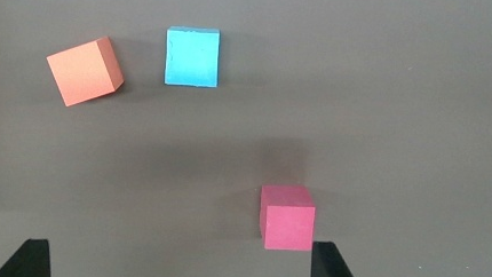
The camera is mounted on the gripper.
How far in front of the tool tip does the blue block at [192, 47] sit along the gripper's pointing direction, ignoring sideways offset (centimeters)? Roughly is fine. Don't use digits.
thirty-three centimetres
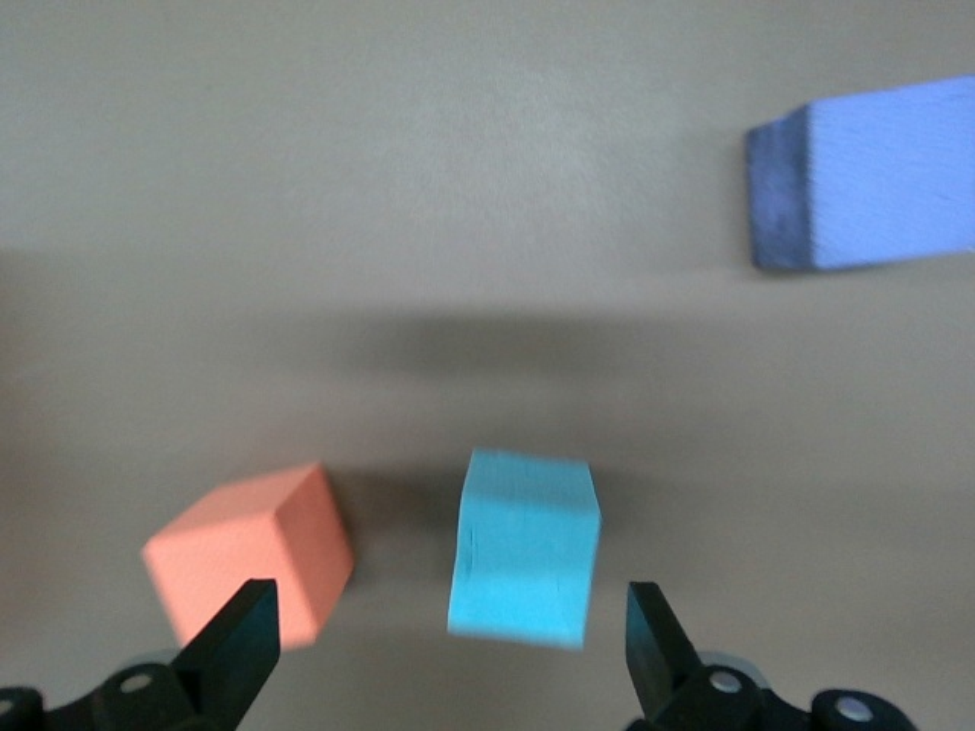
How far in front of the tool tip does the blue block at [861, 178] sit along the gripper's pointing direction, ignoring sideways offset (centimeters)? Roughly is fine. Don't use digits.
five centimetres
